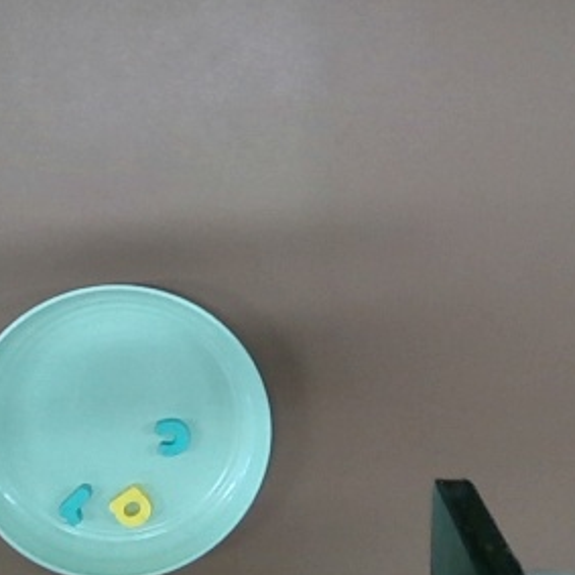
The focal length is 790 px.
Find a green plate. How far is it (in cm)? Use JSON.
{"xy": [68, 395], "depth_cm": 52.3}
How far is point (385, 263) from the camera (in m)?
0.539
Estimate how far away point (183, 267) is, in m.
0.527
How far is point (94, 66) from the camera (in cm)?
51.1
